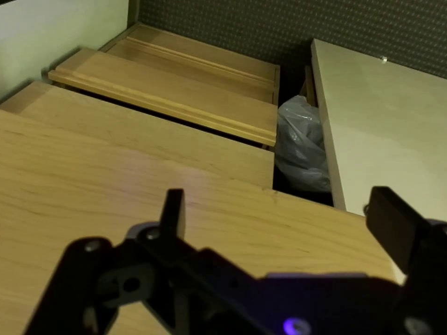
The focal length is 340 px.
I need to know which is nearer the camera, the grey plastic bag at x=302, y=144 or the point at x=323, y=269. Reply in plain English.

The point at x=323, y=269 is closer to the camera.

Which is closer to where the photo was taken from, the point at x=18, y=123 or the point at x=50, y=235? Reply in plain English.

The point at x=50, y=235 is in front.

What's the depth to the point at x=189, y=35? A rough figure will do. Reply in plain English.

Close to 1458 mm.

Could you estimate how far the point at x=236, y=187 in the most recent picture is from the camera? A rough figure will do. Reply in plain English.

Looks like 256 mm.

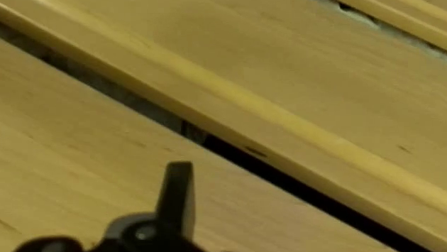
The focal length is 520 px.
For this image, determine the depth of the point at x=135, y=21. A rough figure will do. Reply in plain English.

That's 438 mm.

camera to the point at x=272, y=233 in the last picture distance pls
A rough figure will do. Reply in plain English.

Roughly 295 mm from the viewpoint.

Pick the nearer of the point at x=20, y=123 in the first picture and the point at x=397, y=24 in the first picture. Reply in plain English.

The point at x=20, y=123 in the first picture is nearer the lens.

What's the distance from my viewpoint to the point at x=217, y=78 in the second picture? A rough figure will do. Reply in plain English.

Looks like 408 mm.

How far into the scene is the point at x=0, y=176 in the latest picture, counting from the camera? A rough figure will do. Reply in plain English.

That's 289 mm.

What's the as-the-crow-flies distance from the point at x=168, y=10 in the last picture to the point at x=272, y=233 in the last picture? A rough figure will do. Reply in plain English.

Approximately 241 mm.

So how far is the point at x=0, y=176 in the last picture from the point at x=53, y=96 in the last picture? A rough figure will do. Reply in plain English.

I get 67 mm.

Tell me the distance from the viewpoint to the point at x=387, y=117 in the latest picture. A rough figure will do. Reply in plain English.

I'd estimate 413 mm.

